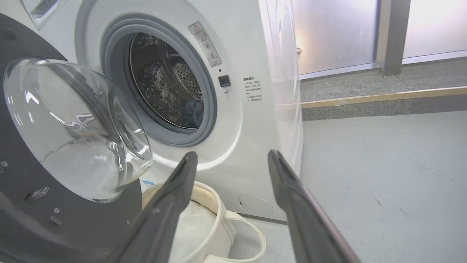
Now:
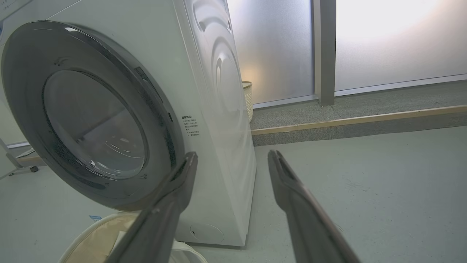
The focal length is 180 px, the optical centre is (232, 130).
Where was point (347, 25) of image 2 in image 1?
out of view
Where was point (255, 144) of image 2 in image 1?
[303, 119]
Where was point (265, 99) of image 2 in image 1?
[314, 69]
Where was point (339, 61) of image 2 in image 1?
[412, 21]
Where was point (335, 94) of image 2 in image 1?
[403, 62]
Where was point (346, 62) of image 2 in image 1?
[420, 24]
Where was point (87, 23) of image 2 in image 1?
out of view
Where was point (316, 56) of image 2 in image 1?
[384, 14]
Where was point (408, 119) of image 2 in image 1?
out of view
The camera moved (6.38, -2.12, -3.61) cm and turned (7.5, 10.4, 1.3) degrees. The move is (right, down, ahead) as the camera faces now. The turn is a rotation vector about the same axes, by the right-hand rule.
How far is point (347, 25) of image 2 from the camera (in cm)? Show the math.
In image 1: out of view, so can't triangulate
Depth by eye ≈ 108.3 cm
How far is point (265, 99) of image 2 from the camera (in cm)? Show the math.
In image 1: (314, 69)
Lens distortion: small
With the camera's turn undone = (314, 69) rotated by (-7.5, -10.4, -1.3) degrees = (274, 96)
Shift in x = 274 − 265 = 9 px, too small to triangulate
Depth by eye ≈ 140.1 cm
